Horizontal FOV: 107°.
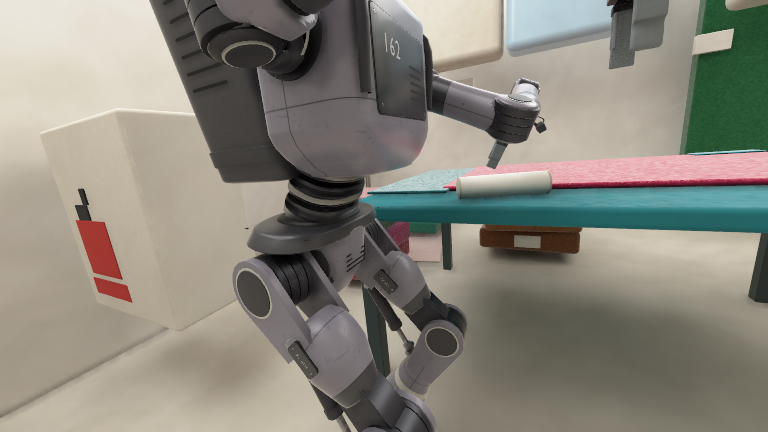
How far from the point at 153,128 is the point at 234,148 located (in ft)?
1.89

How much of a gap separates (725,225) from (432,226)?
7.096ft

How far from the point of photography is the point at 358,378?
18.78 inches

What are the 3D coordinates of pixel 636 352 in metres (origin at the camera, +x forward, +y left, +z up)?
(1.173, -1.031, -0.557)

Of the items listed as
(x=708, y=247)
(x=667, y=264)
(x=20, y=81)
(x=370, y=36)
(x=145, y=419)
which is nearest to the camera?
(x=370, y=36)

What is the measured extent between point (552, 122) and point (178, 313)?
314.6 cm

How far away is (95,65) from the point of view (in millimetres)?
1367

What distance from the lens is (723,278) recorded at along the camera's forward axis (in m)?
1.66

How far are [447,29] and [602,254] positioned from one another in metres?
2.08

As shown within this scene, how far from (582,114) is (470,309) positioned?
2.22 metres

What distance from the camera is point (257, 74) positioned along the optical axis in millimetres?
475

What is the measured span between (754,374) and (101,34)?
3064mm

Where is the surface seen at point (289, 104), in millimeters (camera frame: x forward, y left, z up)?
(414, 136, 161)

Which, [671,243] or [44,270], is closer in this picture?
[44,270]

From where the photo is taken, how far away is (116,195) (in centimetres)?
92.0

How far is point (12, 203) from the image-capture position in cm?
115.6

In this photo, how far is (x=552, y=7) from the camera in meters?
1.94

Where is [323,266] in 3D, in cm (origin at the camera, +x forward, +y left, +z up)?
(58.8, 12.4, -10.3)

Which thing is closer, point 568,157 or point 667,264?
point 667,264

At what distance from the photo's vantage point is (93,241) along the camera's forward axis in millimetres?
1082

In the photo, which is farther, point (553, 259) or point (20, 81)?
point (553, 259)

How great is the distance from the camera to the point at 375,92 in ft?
1.36

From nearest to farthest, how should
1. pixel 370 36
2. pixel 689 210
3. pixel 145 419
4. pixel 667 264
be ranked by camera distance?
1. pixel 370 36
2. pixel 689 210
3. pixel 145 419
4. pixel 667 264
